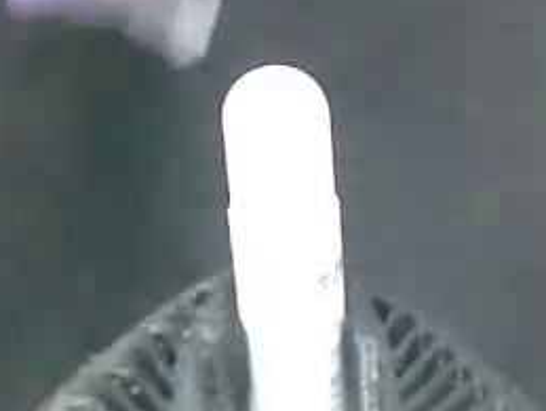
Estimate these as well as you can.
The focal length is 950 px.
what is distance of point (57, 163) to the camera
(Unit: m)
=> 0.274
what is distance of point (483, 350) to the camera
(Unit: m)
=> 0.299
what is distance of point (203, 116) to the camera
(Unit: m)
=> 0.281
what is distance of point (1, 131) to the camera
(Unit: m)
=> 0.271
